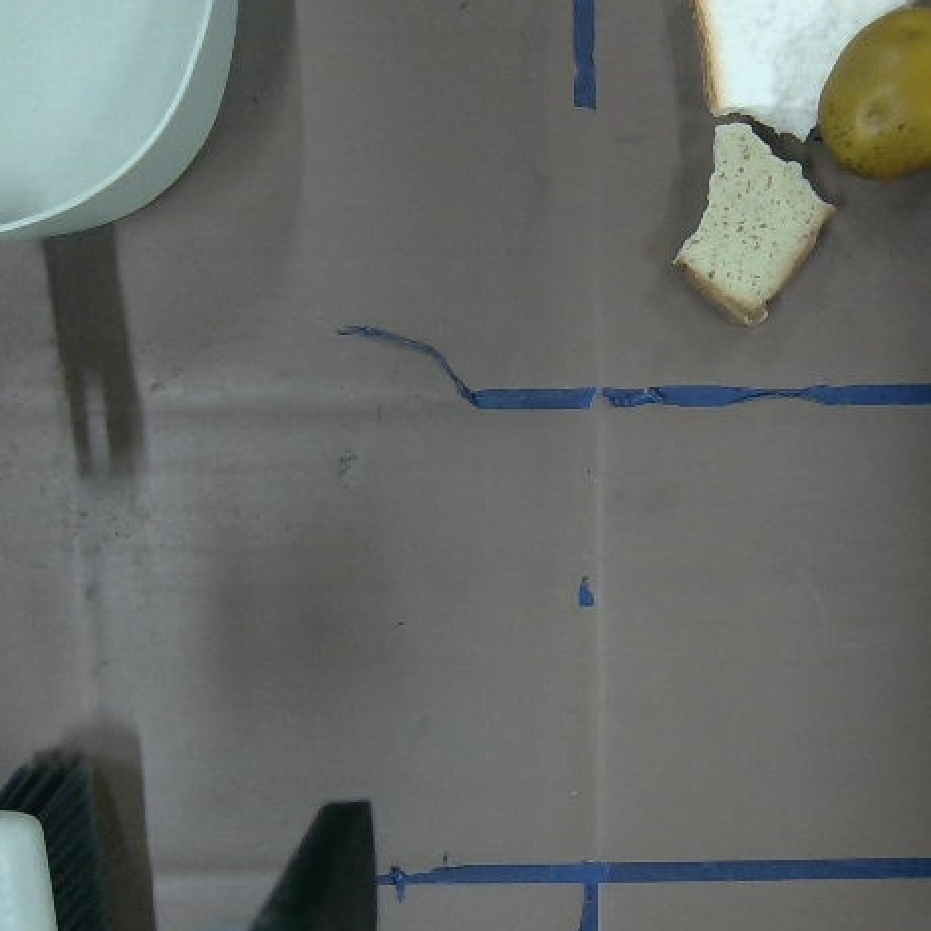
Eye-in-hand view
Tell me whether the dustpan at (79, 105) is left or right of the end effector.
left
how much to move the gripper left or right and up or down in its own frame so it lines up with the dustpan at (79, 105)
left by 9.7 in, up by 7.9 in
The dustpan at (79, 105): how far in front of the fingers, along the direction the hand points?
approx. 11.6 in
